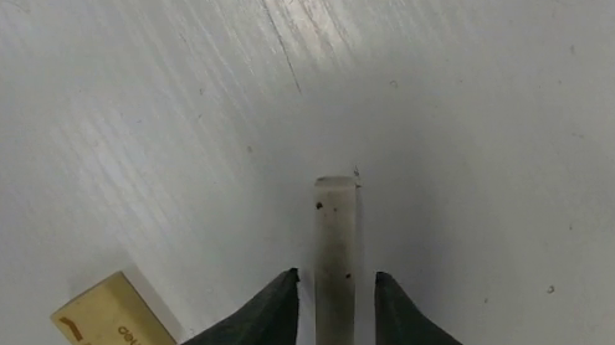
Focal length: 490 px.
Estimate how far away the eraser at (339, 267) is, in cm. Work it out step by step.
True size ≈ 1.1 cm
Edge pixels: (314, 267), (354, 267)
Size in pixels = 354 - 314 = 40 px
Depth = focal length * true size / size in pixels = 490 * 1.1 / 40 = 13.5 cm
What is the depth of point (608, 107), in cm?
15.1
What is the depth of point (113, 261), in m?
0.15
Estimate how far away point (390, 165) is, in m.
0.15
